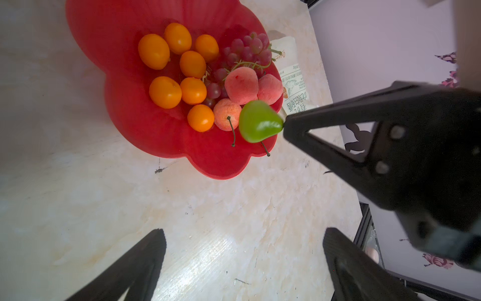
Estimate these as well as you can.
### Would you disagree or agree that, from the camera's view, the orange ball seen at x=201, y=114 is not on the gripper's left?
disagree

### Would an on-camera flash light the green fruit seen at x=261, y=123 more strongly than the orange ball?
yes

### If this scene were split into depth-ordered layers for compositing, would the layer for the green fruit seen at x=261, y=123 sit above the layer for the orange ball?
yes

